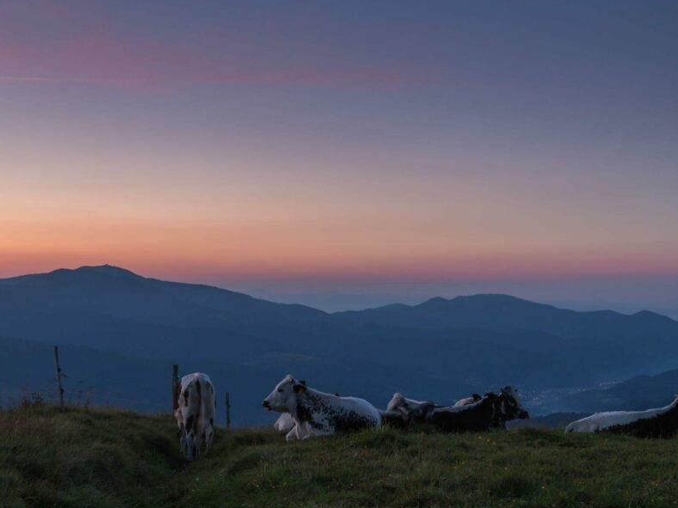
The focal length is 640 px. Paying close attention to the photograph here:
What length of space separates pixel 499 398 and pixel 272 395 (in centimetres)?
780

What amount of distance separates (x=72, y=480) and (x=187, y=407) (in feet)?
23.4

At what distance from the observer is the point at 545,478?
11.1 m

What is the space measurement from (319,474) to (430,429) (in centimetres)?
733

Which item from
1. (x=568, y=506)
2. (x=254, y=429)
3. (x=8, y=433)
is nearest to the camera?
(x=568, y=506)

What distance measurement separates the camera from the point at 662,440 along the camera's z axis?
15552mm

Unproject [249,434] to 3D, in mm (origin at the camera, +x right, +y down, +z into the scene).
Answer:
(-2765, 5611, 19551)

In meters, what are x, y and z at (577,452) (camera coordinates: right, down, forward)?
(5.08, 4.24, 13.72)

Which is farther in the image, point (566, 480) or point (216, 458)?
point (216, 458)

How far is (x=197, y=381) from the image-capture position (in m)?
18.7

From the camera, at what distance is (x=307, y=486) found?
11.3m

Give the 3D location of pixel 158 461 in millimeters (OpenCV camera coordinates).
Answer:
(-4758, 5499, 16605)

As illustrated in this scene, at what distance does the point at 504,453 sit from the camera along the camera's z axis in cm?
1329

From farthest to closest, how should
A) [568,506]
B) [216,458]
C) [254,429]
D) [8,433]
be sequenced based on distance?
[254,429]
[216,458]
[8,433]
[568,506]

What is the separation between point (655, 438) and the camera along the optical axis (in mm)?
17610

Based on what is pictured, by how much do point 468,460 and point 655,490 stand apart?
3455mm

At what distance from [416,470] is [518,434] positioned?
5.47 metres

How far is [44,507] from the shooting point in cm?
947

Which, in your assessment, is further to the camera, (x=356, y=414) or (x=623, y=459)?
(x=356, y=414)

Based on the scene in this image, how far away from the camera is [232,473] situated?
13438mm

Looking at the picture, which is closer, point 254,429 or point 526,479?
point 526,479

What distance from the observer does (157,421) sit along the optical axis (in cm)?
1992

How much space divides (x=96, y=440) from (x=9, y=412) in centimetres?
350
